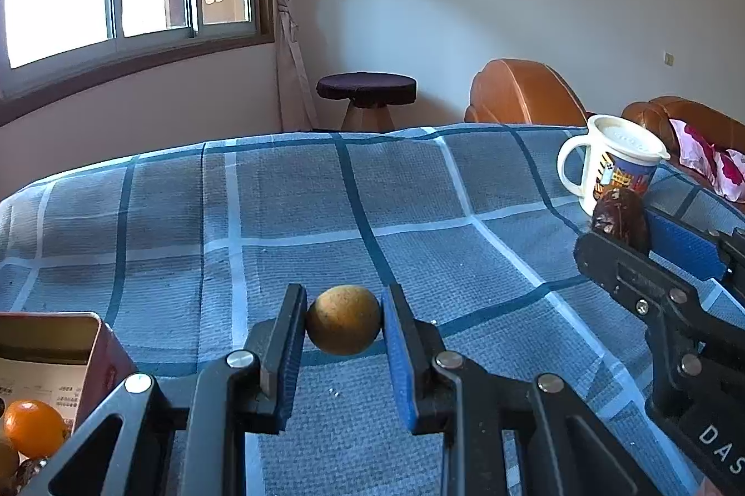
What does the small yellow-brown round fruit at [343, 319] measure across?

I'd say 27 mm.

checking depth order, the blue checked cloth or the dark fruit at [620, 217] nearer the camera?

Pretty sure it's the dark fruit.

Which is nearest the camera out of the small yellow-brown round fruit at [343, 319] and the dark stool?

The small yellow-brown round fruit is nearer the lens.

